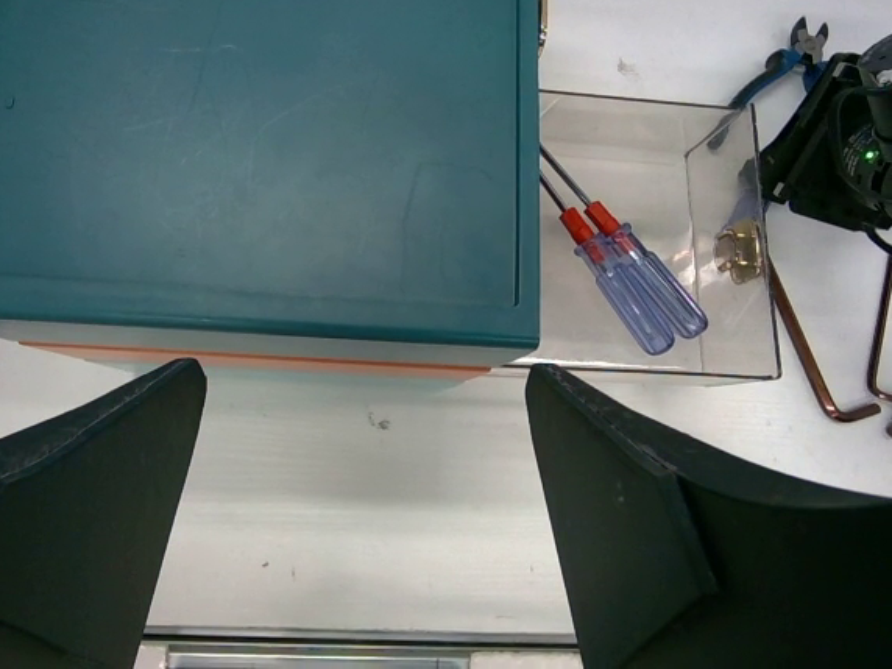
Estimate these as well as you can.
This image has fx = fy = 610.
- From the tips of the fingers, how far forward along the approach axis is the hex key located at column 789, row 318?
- 205 millimetres
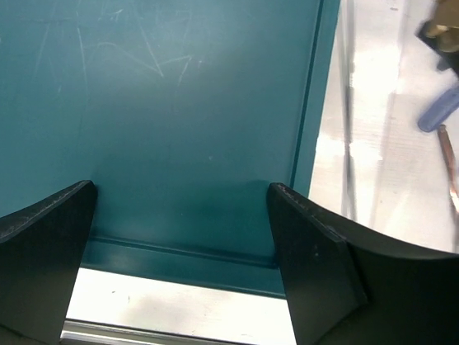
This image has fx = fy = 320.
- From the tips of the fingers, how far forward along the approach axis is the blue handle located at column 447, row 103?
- 197 millimetres
